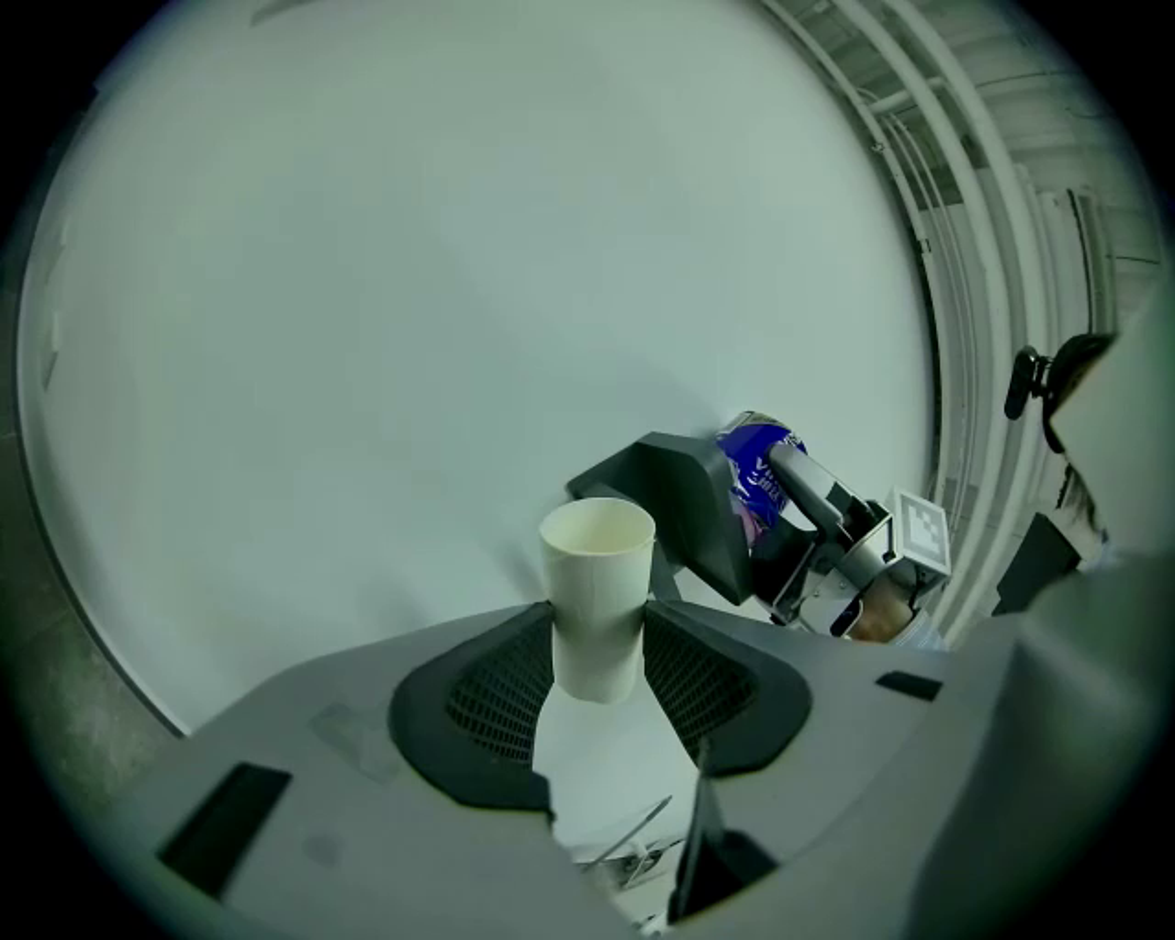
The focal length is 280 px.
Input: Would the old cardboard tube at x=595, y=570 go between two walls 20 mm apart?
Output: Nope.
Input: Along the viewing direction, how far away is the old cardboard tube at x=595, y=570 in millimetres?
Output: 85 mm.
